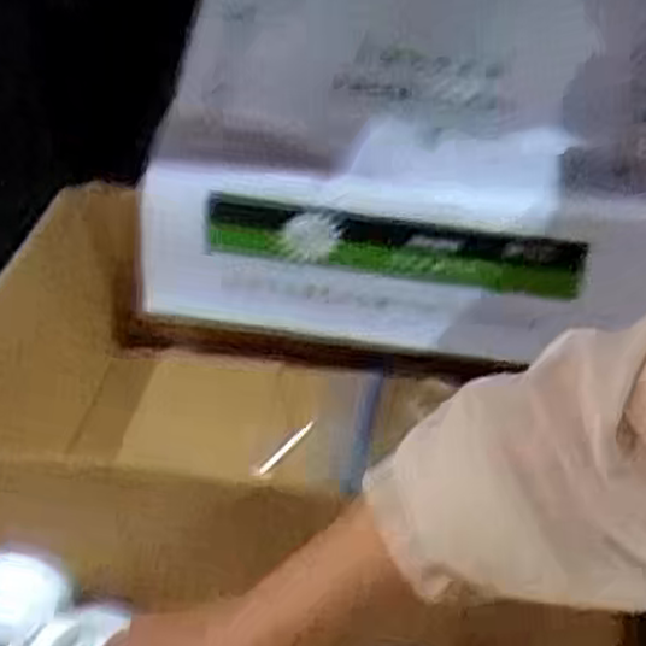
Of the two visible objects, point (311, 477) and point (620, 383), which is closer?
point (620, 383)

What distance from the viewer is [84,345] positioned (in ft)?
3.684

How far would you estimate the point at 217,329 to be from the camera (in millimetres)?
1126

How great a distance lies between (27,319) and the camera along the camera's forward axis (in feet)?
3.595

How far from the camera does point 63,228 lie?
104.3cm

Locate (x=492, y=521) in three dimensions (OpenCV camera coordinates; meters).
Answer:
(0.077, 0.090, 0.417)

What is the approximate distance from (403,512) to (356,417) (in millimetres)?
704

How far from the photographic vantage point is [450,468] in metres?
0.429

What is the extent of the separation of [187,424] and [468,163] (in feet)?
1.544

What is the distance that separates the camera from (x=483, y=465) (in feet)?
1.378

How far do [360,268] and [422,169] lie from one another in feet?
0.428

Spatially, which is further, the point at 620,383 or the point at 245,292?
the point at 245,292

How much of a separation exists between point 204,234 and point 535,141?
0.388 m

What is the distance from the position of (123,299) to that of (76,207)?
123 millimetres

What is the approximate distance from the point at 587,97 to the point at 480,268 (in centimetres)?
21.5

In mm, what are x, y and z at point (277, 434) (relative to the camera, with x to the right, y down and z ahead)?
(-57, 140, 1163)

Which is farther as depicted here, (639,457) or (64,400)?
(64,400)

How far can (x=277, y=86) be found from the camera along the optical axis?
127.8 centimetres

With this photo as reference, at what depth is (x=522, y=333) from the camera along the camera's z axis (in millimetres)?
1048

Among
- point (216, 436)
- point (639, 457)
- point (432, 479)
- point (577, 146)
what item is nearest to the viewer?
point (639, 457)

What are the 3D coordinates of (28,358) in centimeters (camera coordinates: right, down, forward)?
(-35.1, 4.3, 111.4)

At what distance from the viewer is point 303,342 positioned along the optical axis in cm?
111.2

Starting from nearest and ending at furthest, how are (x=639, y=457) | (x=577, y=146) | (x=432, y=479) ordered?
(x=639, y=457) → (x=432, y=479) → (x=577, y=146)
